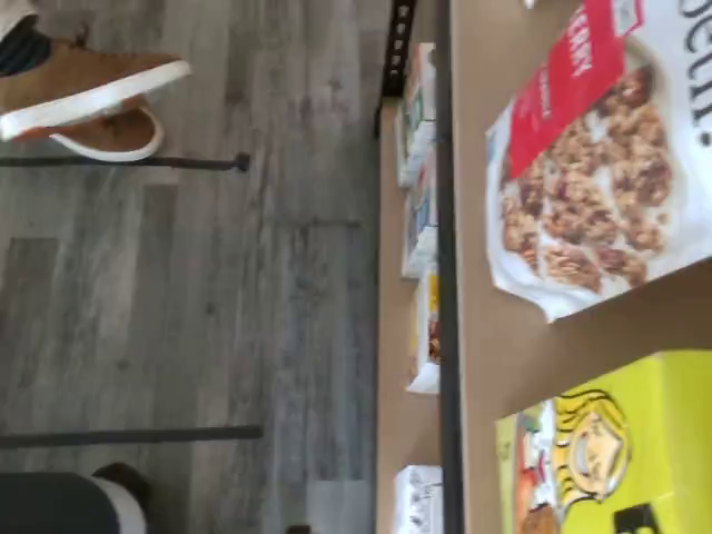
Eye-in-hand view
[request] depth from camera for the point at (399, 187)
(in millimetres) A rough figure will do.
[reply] 1085
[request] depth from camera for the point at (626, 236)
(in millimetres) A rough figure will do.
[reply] 261
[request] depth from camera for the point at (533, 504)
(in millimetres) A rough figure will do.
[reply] 270
